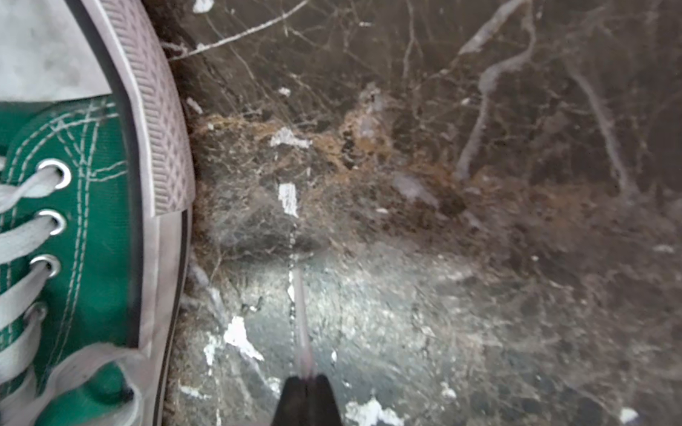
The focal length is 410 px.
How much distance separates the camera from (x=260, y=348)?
0.159 meters

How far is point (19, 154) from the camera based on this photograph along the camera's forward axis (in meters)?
0.109

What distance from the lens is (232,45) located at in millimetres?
129

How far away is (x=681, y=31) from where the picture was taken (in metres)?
0.108

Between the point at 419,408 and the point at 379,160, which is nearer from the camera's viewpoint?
the point at 379,160

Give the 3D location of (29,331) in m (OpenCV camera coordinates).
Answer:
(-0.101, 0.036, 0.128)

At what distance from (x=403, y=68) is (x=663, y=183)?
3.00 inches

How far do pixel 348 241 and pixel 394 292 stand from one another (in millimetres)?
22

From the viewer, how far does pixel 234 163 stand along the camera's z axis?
0.461 feet

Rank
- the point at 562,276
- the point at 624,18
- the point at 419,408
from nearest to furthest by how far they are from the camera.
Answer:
1. the point at 624,18
2. the point at 562,276
3. the point at 419,408

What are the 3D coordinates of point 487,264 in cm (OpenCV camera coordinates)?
(4.5, 1.4, 13.4)

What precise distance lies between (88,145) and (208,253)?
5.7 centimetres

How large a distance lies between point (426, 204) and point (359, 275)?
3.3 cm

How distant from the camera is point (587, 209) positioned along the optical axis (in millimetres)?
124

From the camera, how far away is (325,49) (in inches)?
4.89

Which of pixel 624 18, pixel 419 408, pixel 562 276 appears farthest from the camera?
pixel 419 408

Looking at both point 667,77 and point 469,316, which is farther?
point 469,316

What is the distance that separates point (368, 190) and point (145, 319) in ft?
0.283

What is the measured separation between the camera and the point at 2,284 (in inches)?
4.77

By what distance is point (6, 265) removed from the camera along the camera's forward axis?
0.396 feet

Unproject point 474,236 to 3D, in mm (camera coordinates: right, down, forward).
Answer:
(41, 6, 132)

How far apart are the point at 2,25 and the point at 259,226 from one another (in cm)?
9.4

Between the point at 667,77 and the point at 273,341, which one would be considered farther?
the point at 273,341
